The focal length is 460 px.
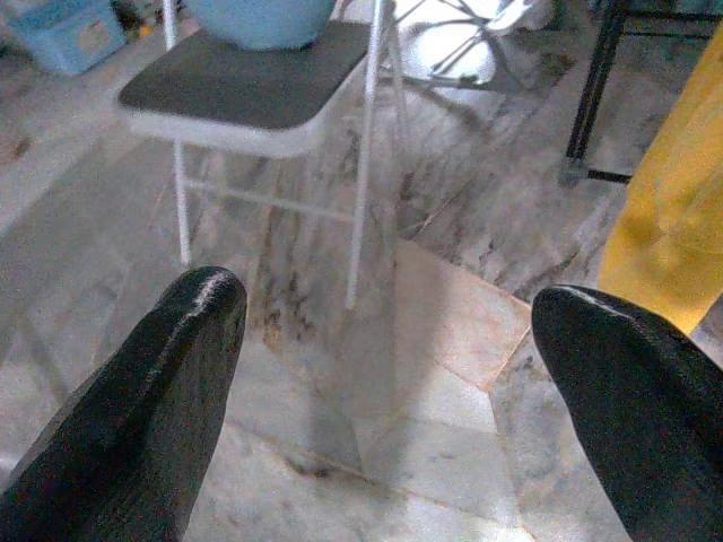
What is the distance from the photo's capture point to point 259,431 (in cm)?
78.9

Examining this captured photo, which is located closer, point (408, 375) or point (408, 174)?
point (408, 375)

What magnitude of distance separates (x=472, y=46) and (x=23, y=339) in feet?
4.41

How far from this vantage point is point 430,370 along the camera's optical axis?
815 mm

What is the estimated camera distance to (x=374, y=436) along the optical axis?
76.5cm

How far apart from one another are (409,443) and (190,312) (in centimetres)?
73.7

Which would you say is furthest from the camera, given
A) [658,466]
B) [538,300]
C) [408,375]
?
[408,375]

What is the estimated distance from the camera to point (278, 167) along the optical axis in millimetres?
1135

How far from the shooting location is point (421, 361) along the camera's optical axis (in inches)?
32.52

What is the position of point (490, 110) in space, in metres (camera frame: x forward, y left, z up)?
(1.177, -0.329, 0.417)

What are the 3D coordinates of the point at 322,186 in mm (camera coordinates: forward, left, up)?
(1082, 96, 199)

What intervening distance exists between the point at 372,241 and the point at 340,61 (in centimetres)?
38.4

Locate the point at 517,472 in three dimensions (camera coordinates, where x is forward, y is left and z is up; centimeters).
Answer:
(70.9, -24.1, -31.4)

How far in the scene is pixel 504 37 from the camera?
4.389 feet

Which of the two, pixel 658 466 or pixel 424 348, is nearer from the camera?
pixel 658 466

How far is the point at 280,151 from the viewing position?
0.62 metres

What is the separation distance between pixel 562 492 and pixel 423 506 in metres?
0.21

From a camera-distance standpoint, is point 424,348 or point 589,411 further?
point 424,348

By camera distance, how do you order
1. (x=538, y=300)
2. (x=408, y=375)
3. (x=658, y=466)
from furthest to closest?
(x=408, y=375) > (x=538, y=300) > (x=658, y=466)

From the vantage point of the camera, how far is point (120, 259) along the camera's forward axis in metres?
1.03

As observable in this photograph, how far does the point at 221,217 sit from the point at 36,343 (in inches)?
17.88

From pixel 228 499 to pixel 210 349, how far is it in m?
0.77

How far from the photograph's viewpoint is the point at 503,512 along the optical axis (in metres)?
0.68
